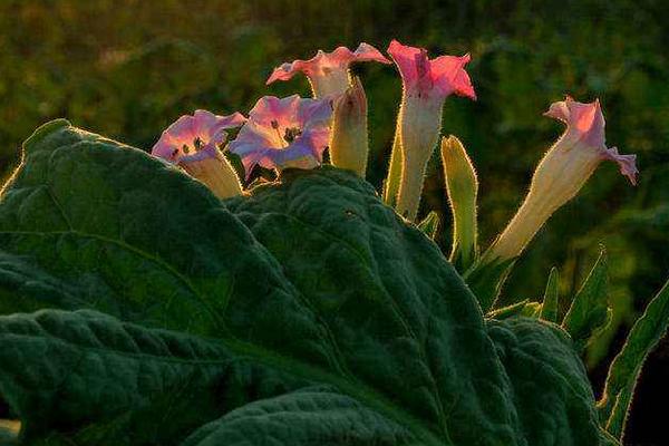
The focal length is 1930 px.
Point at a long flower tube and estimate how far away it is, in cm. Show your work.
Location: (422, 116)
Endpoints: (401, 214), (435, 58)
Apparent size = sqrt((435 - 401)^2 + (214 - 58)^2) = 160 px
True size ≈ 4.5 cm
Depth = focal length * true size / apparent size = 1930 * 4.5 / 160 = 54.3 cm
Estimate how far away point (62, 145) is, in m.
0.440
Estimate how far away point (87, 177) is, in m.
0.434
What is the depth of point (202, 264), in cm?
43.0
